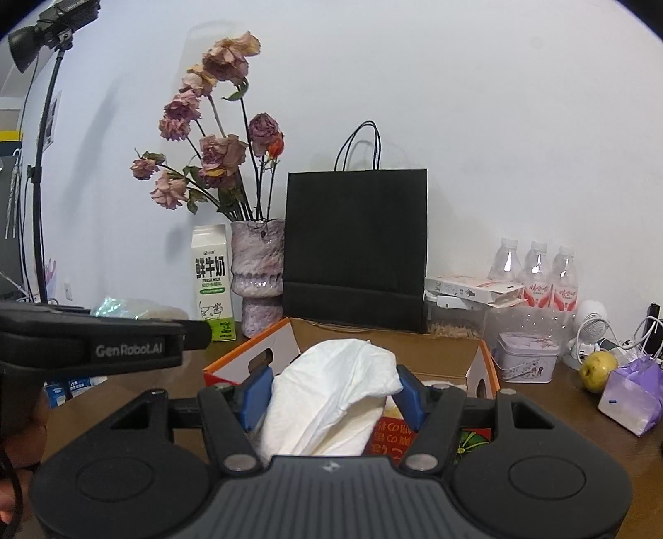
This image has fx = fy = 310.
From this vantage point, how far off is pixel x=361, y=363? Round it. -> 13 centimetres
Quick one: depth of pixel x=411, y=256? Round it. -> 47 centimetres
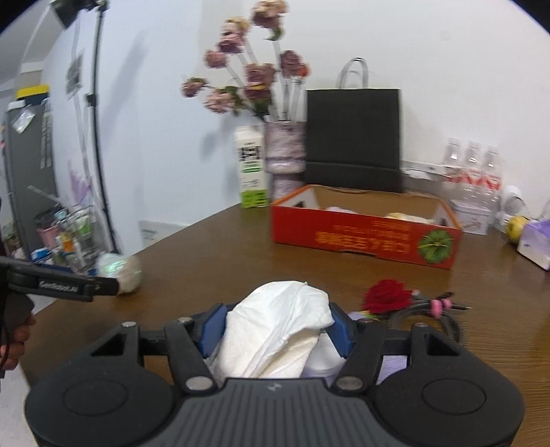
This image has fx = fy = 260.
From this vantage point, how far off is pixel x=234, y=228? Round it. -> 57 centimetres
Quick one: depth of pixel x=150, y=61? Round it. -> 85 centimetres
